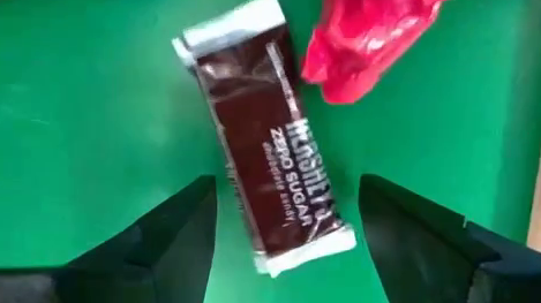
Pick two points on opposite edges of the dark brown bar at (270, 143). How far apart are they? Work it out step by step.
Actual size ~ 7.4 cm
Endpoints: (223, 15), (314, 259)
Size in the image = sqrt((314 - 223)**2 + (259 - 15)**2) = 260 px
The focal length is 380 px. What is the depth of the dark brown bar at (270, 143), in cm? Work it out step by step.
Depth = focal length * actual size / size in the image = 380 * 7.4 / 260 = 10.8 cm
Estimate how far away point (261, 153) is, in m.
0.105
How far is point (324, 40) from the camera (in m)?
0.093
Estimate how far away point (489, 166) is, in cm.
11.7
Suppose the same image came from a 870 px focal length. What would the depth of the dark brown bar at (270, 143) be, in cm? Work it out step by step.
Depth = focal length * actual size / size in the image = 870 * 7.4 / 260 = 24.8 cm
